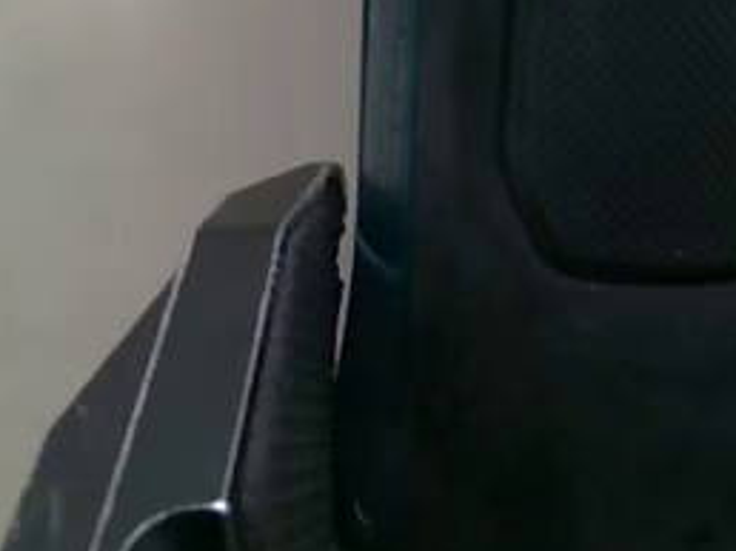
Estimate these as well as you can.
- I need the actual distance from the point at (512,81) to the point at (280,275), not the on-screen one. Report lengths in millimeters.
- 21 mm
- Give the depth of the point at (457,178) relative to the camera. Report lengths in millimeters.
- 74 mm
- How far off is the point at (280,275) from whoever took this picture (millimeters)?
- 78 mm
